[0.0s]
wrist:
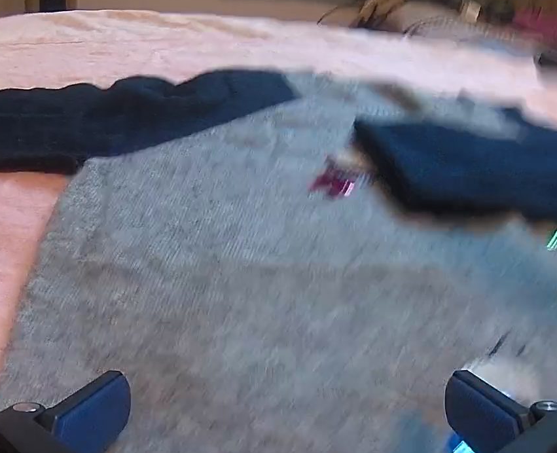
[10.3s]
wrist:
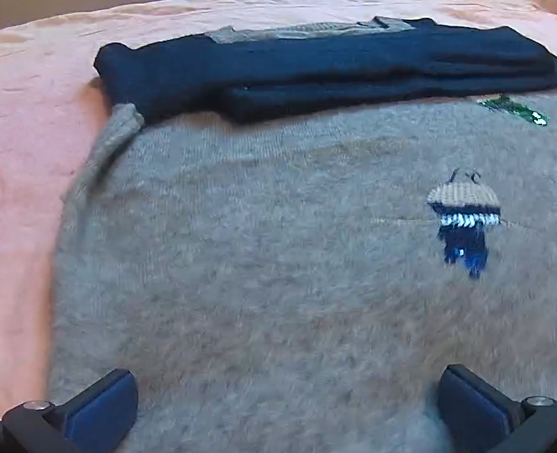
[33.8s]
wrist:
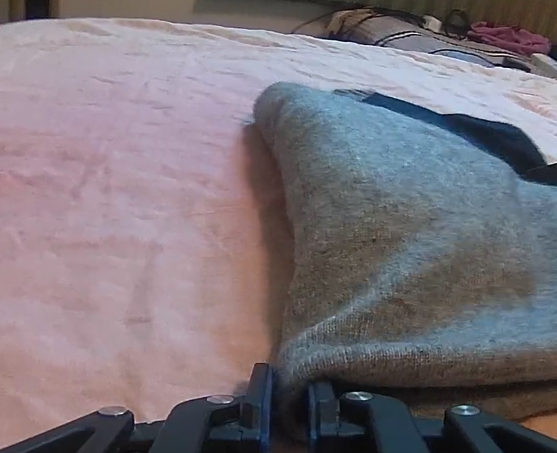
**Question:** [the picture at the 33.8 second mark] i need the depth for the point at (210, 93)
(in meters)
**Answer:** 0.405m or so.

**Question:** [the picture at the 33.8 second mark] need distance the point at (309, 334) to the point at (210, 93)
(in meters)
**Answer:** It comes to 0.311m.

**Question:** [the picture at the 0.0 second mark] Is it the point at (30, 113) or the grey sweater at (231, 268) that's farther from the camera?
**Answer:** That's the point at (30, 113).

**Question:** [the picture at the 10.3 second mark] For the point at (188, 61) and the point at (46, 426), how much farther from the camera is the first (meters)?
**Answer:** 0.275m behind.

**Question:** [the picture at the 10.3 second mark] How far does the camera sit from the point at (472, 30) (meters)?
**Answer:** Close to 0.429m.

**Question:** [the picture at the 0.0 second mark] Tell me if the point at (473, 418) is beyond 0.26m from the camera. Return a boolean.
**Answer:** false

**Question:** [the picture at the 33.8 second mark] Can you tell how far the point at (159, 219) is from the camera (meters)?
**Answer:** Somewhere near 0.230m.

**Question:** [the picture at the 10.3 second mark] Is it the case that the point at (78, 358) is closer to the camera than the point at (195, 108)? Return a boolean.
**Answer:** true

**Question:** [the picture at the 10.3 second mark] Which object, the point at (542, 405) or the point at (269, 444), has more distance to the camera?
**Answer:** Looks like the point at (269, 444).

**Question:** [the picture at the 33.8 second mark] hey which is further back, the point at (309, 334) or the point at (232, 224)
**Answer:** the point at (232, 224)

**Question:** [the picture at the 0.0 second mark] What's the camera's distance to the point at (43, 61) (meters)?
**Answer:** Roughly 0.421m.

